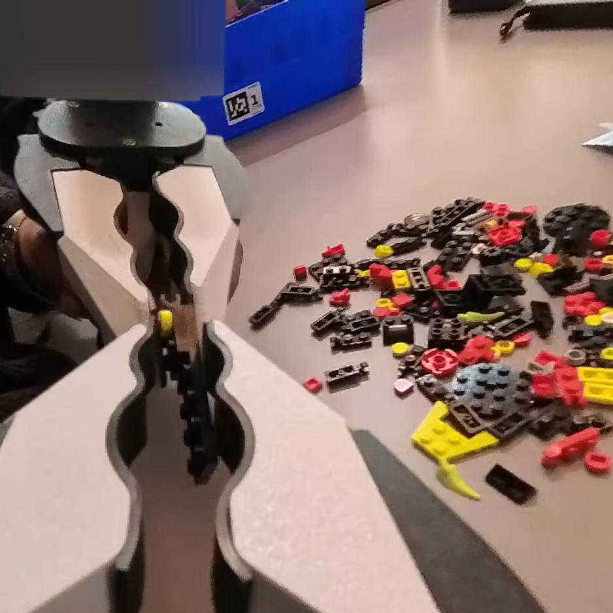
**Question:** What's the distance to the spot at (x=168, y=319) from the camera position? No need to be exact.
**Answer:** 15 cm

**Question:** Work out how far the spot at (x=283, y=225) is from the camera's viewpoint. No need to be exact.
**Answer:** 42 cm

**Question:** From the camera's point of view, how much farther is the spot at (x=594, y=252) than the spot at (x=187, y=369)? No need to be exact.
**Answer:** 19 cm

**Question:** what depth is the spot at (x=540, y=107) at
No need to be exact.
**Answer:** 49 cm

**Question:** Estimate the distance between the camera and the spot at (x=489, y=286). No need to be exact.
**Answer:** 31 cm

